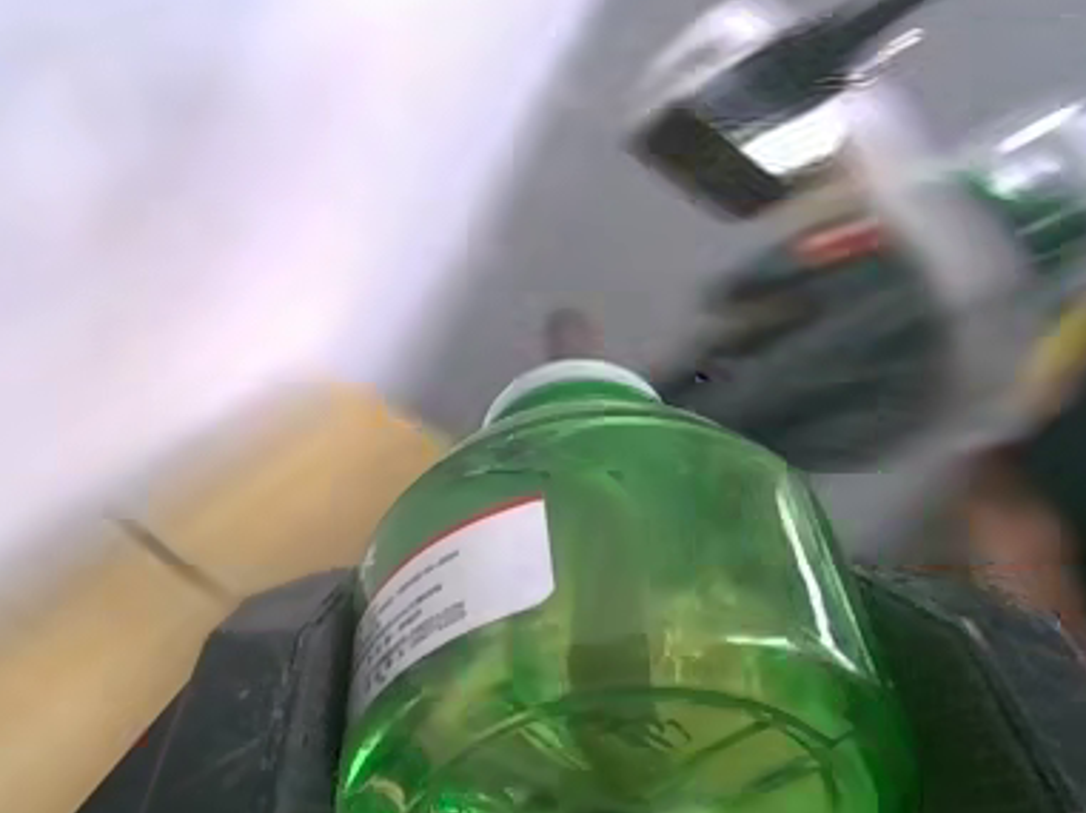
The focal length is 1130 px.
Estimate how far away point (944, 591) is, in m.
0.079
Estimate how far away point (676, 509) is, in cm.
8.0
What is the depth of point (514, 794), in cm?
7.5
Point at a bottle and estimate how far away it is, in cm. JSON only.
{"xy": [605, 706], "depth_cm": 7.0}
